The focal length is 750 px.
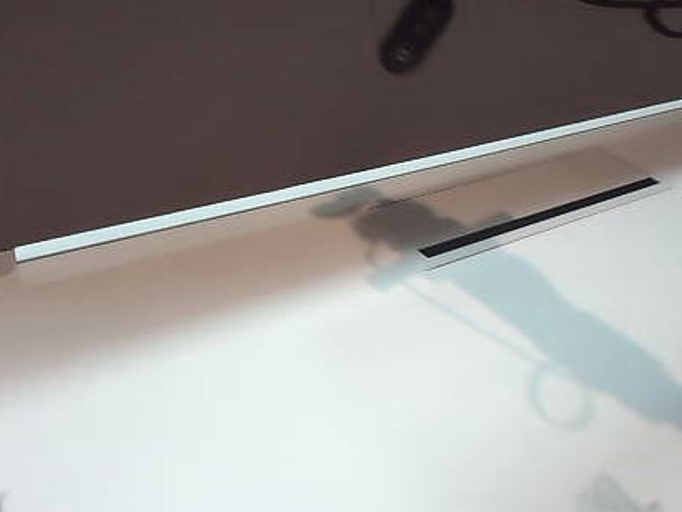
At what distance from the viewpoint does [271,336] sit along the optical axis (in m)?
0.558

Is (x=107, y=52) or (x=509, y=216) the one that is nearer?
(x=107, y=52)

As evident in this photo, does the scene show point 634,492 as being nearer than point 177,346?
Yes

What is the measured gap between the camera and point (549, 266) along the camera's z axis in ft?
2.250

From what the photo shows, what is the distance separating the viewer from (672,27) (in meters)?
0.931

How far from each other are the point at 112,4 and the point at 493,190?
1.438 feet

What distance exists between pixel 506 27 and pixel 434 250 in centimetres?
25.6

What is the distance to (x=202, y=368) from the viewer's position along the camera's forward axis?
52.2 centimetres

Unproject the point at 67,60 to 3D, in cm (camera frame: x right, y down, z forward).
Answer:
(-18.4, -13.2, 52.0)

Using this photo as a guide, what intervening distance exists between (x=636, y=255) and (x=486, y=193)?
0.164m

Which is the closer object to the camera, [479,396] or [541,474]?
[541,474]

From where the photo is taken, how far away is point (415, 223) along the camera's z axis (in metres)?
0.721

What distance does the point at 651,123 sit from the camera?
103.3 cm

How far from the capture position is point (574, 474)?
47.8 centimetres

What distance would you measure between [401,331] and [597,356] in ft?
0.510

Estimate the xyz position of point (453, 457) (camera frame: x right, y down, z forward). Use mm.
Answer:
(72, 129, 479)

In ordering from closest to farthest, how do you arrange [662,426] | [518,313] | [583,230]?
1. [662,426]
2. [518,313]
3. [583,230]

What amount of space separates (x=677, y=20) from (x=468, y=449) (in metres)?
0.700

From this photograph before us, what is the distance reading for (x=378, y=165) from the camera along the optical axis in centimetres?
76.1

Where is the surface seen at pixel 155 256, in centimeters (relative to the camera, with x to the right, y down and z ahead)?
(-15.1, 0.1, 62.5)

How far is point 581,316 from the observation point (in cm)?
62.4

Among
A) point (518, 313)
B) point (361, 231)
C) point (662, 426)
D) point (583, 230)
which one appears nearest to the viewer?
point (662, 426)

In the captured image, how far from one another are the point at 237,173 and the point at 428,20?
21.1cm
